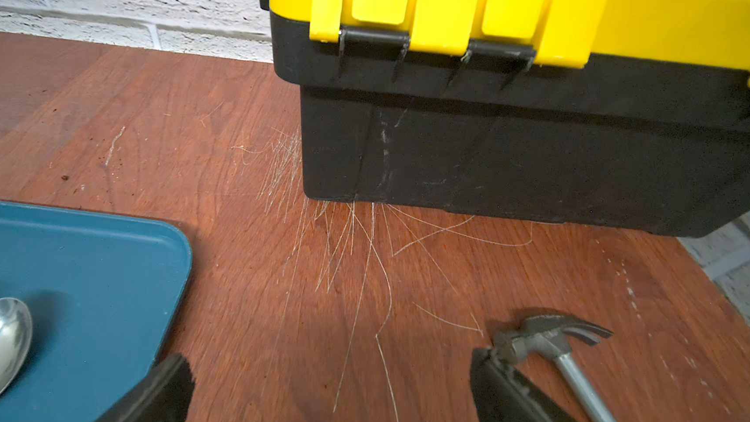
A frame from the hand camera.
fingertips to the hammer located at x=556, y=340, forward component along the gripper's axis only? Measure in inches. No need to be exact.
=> About 2 inches, forward only.
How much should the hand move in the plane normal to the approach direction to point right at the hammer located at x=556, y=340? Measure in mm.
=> Move the gripper 120 millimeters right and 47 millimeters down.
